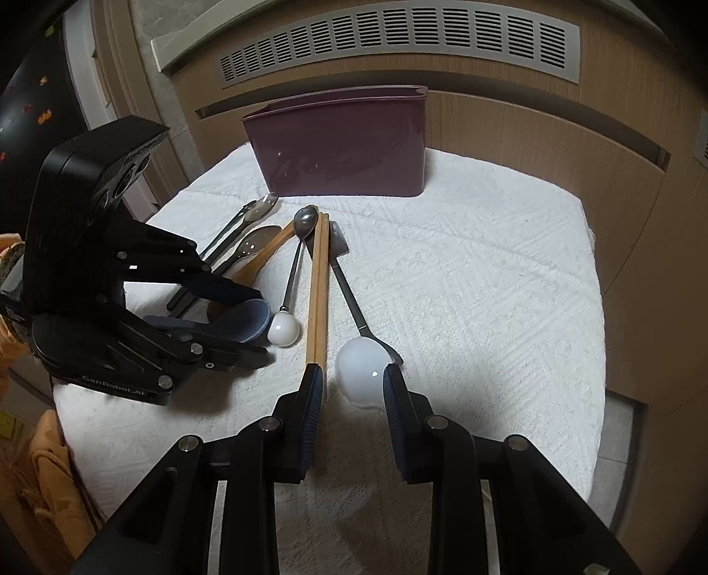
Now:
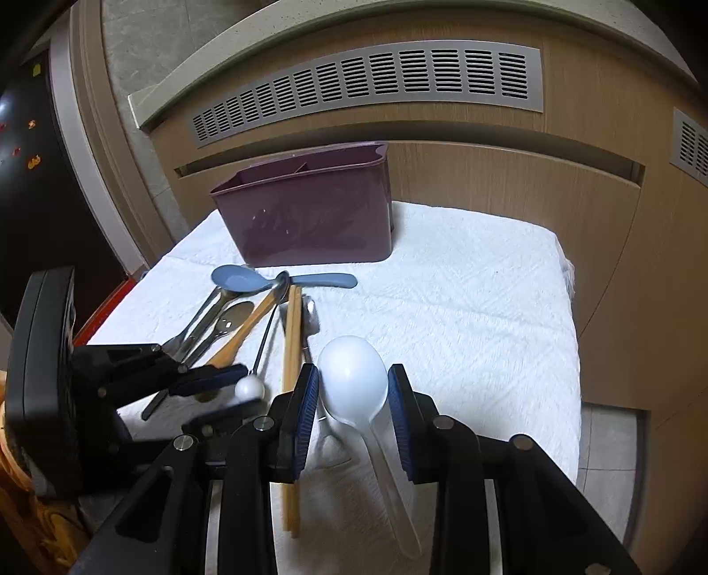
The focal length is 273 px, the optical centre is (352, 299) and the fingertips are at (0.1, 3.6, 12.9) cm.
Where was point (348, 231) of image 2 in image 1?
[381, 164]
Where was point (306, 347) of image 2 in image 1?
[335, 265]
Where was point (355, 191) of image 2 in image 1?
[392, 125]
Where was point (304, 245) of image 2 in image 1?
[334, 176]
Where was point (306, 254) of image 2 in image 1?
[335, 185]
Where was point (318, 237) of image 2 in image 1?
[350, 169]
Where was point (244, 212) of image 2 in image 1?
[275, 139]
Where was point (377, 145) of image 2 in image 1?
[415, 88]
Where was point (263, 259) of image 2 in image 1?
[290, 188]
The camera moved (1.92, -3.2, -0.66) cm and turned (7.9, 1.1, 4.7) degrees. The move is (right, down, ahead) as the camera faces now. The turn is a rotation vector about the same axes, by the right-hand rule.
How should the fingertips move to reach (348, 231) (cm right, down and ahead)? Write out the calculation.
Match in image 1: (381, 164)
Lens distortion: too large to triangulate
Depth ≈ 25.2 cm
Right of the camera ≈ -0.4 cm
Down from the camera ≈ -6.5 cm
From the fingertips = (right, down, depth) − fingertips = (-0.4, -6.5, 25.2) − (0.1, 3.6, 12.9) = (-0.5, -10.1, 12.3) cm
Between the fingers? no
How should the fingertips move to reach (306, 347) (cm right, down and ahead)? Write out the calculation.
Match in image 1: (335, 265)
Lens distortion: small
With the camera's turn undone = (335, 265) rotated by (-7.9, -1.1, -4.7) degrees = (329, 304)
Shift in y = 304 − 347 = -43 px
Pixels from centre = 304 − 299 = 5 px
Depth = (focal length × move down − pixels from centre × move ahead) ÷ shift = (273 × (-3.2) − 5 × (-0.66)) ÷ (-43) = (-873.6 − (-3.3)) ÷ (-43) = -870.3 ÷ (-43) = 20.2 cm
Right of the camera = (x − centre x) × depth ÷ focal length = (306 − 352) × 20.2 ÷ 273 = -3.4 cm
Down from the camera = (y − centre y) × depth ÷ focal length = (347 − 299) × 20.2 ÷ 273 = 3.6 cm
From the fingertips = (right, down, depth) − fingertips = (-3.4, 3.6, 20.2) − (0.1, 3.6, 12.9) = (-3.5, 0.0, 7.3) cm
Between the fingers? no
